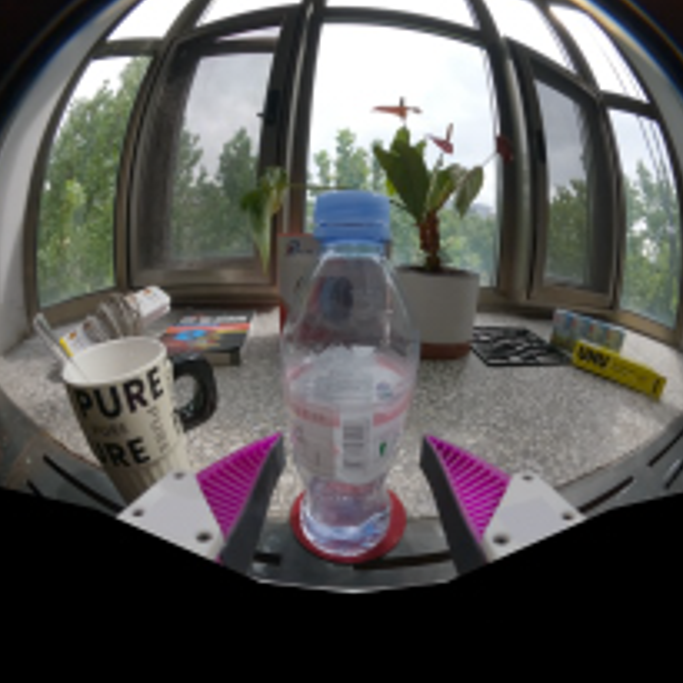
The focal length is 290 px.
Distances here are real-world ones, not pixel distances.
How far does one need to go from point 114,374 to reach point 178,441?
0.076 meters

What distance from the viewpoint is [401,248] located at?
82.6cm

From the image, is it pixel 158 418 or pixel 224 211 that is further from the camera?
pixel 224 211

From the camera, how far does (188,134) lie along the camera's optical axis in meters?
0.660

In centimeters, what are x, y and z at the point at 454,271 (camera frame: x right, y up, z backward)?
(22.5, 13.9, -54.0)

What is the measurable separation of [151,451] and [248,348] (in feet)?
1.280

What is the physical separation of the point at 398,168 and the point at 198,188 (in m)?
0.653

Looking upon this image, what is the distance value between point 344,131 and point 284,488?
89.4 centimetres

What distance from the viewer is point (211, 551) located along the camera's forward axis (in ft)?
0.197

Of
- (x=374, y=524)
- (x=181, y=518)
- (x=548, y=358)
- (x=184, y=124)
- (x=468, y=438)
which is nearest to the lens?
(x=181, y=518)

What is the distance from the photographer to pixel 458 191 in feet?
1.588

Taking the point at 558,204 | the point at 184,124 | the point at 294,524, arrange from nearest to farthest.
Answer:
the point at 294,524 < the point at 184,124 < the point at 558,204

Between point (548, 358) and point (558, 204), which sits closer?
point (548, 358)

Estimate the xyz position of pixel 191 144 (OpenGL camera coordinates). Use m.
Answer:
(-0.492, 0.619, -0.676)

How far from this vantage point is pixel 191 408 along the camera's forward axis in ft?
0.756

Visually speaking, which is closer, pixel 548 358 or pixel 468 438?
pixel 468 438

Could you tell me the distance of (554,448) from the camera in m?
0.250

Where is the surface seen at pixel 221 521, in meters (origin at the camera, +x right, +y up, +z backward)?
(-0.040, -0.060, -0.077)

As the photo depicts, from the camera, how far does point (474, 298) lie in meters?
0.483

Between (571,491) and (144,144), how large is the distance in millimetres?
1265

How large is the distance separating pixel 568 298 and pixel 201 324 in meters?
1.123

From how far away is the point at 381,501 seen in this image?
15.6 cm

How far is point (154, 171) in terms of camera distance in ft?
2.288
